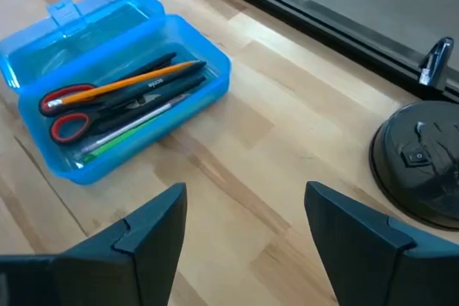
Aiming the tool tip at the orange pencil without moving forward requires 17 cm to the left and 0 cm up.
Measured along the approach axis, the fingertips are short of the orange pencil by 22 cm.
